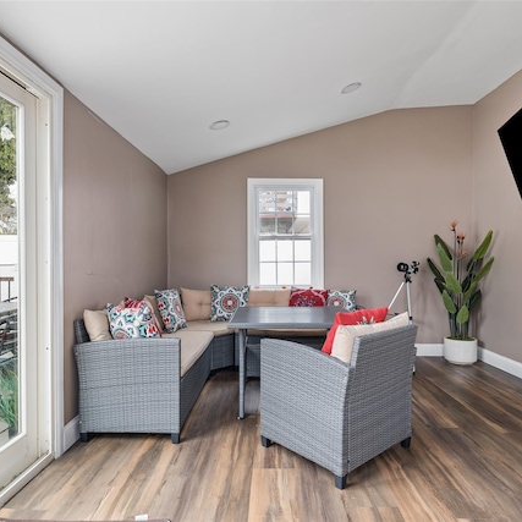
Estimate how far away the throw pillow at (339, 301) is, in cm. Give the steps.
Opposite edges: (326, 300), (355, 300)
Physical size ≈ 32.6 cm
Size in pixels = 355 - 326 = 29 px
Focal length ≈ 370 px
Depth = focal length × physical size / size in pixels = 370 × 32.6 / 29 = 415.9 cm
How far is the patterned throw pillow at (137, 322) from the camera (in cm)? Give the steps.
Opposite edges: (108, 320), (156, 320)
Physical size ≈ 32.0 cm
Size in pixels = 156 - 108 = 48 px
Depth = focal length × physical size / size in pixels = 370 × 32.0 / 48 = 246.7 cm
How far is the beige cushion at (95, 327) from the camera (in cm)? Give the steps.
Opposite edges: (97, 310), (97, 341)
Physical size ≈ 20.3 cm
Size in pixels = 341 - 310 = 31 px
Depth = focal length × physical size / size in pixels = 370 × 20.3 / 31 = 242.3 cm
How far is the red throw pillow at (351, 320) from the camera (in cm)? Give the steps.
Opposite edges: (321, 350), (388, 308)
Physical size ≈ 44.6 cm
Size in pixels = √((388 - 321)² + (350 - 308)²) = 79 px
Depth = focal length × physical size / size in pixels = 370 × 44.6 / 79 = 208.9 cm
